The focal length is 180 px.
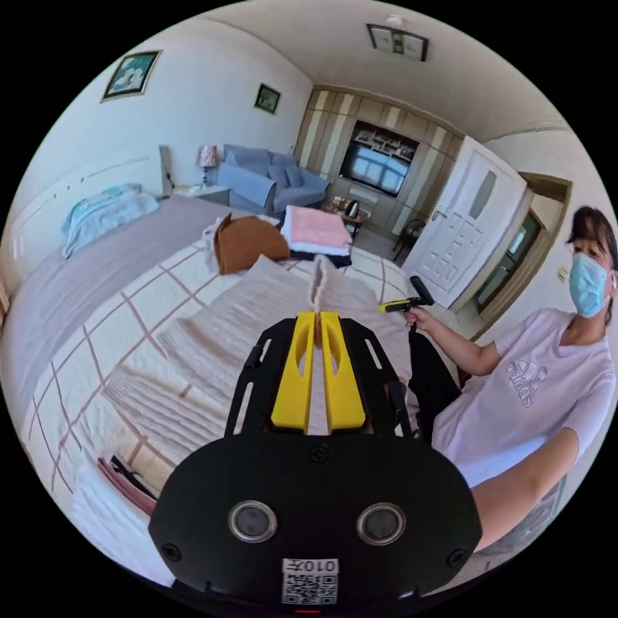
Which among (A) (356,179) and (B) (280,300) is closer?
(B) (280,300)

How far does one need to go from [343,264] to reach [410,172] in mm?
3744

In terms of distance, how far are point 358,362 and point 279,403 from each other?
4.2 centimetres

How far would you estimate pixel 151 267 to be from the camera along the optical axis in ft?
1.822

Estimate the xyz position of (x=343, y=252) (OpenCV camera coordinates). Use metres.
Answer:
(0.158, -0.303, 0.829)

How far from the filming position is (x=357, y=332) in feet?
0.336

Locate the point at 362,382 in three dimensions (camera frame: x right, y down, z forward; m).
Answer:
(0.023, 0.030, 0.074)

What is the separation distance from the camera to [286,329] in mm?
105

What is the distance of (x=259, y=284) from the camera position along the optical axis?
2.065 feet

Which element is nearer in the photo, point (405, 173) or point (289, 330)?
point (289, 330)

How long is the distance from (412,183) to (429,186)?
0.377m

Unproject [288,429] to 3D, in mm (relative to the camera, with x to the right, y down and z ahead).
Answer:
(-8, 43, 60)

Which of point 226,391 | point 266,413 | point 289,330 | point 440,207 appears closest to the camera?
point 266,413

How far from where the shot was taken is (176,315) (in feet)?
1.491

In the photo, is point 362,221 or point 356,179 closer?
point 362,221

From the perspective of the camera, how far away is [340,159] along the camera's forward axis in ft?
9.695

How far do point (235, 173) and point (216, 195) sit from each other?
0.349 m

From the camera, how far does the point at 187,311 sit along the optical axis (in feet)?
1.558

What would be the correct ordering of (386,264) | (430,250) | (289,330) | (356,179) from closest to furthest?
(289,330) → (386,264) → (430,250) → (356,179)

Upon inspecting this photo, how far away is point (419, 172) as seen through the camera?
2590 mm

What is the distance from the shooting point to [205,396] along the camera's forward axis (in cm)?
33.8

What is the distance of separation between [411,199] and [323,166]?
6.636 ft

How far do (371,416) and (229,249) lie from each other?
734 millimetres
